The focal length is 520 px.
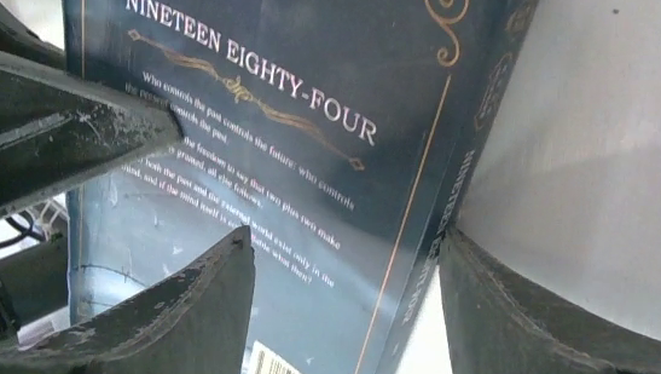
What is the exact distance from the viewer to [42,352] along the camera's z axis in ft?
0.220

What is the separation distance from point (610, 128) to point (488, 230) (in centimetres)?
4.4

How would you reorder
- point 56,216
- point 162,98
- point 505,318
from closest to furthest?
point 505,318 < point 162,98 < point 56,216

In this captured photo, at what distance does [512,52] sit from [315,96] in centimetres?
5.1

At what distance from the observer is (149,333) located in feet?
0.256

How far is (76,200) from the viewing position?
0.772ft

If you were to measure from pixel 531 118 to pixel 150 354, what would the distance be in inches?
3.64

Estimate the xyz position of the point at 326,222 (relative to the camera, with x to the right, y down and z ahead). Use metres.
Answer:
(-0.001, 0.010, 0.150)

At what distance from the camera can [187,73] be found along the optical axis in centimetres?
16.6

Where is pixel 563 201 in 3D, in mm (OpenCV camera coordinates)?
(54, 3, 119)

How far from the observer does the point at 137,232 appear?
0.222 metres

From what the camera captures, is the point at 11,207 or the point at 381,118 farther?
the point at 11,207

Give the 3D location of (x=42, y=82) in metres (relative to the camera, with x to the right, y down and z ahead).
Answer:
(-0.097, -0.035, 0.179)

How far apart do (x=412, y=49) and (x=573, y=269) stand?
6.5 cm

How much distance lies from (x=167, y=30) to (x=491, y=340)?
0.430 ft

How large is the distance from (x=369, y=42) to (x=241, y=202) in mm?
75

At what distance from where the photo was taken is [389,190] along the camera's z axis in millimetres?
132

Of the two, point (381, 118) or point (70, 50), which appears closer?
point (381, 118)

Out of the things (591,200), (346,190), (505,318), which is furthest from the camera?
(346,190)

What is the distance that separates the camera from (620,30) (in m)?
0.098

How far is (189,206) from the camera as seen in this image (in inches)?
7.52

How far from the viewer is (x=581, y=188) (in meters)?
0.115

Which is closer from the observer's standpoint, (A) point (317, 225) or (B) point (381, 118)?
(B) point (381, 118)
